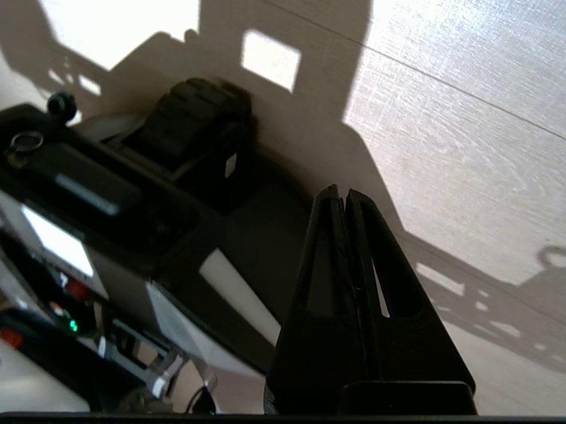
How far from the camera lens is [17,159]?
0.316 m

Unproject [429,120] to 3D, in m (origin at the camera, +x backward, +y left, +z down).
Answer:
(-0.336, -0.133, -0.084)

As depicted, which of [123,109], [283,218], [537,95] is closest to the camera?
[537,95]

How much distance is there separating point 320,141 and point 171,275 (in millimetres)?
227

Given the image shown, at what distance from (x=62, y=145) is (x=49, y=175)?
35 mm

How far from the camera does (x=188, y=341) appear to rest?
311 mm

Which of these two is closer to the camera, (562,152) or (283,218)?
(562,152)

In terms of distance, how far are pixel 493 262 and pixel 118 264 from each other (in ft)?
1.197

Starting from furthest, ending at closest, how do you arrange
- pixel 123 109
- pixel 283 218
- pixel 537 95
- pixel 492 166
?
1. pixel 123 109
2. pixel 283 218
3. pixel 492 166
4. pixel 537 95

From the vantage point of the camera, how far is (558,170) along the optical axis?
0.301 m

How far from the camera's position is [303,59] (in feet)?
1.206

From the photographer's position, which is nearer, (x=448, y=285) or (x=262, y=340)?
(x=262, y=340)

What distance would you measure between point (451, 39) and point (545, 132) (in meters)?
0.107

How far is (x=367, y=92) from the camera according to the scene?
0.353m

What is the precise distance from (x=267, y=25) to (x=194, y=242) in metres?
0.221

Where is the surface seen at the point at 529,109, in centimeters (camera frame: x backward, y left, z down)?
(-28.5, -19.5, -8.1)

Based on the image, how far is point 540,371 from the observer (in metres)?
0.462

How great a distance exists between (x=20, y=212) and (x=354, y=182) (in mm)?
312

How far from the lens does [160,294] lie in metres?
0.272

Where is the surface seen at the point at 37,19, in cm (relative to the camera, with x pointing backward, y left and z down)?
(-55.6, 34.1, -26.9)

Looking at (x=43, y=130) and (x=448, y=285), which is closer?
(x=43, y=130)

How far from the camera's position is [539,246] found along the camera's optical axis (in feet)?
1.160

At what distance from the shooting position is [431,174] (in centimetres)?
37.0
